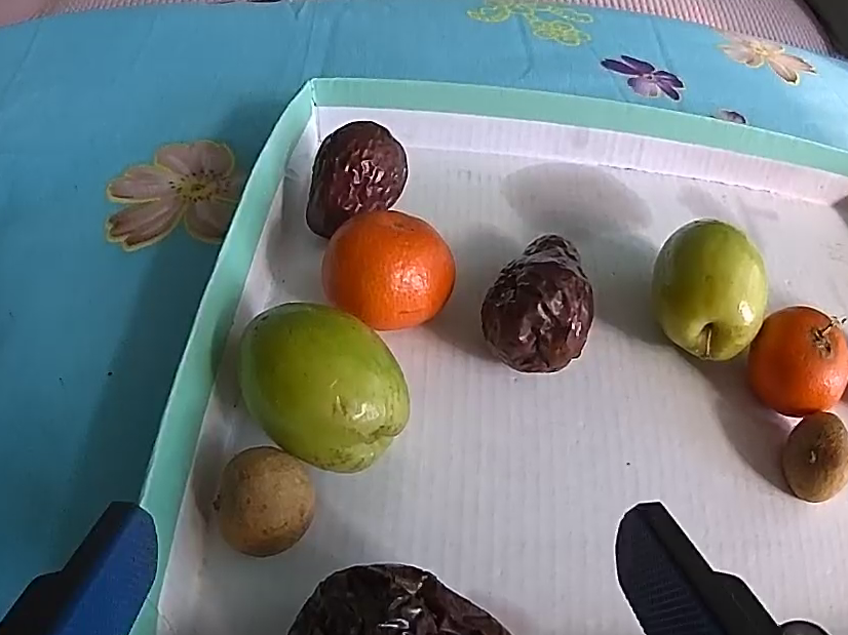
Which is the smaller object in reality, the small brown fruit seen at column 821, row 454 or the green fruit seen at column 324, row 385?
small brown fruit
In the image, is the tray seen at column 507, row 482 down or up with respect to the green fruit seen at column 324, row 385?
down
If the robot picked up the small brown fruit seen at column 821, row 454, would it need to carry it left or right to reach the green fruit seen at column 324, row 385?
left
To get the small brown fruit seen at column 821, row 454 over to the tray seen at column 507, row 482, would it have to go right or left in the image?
left
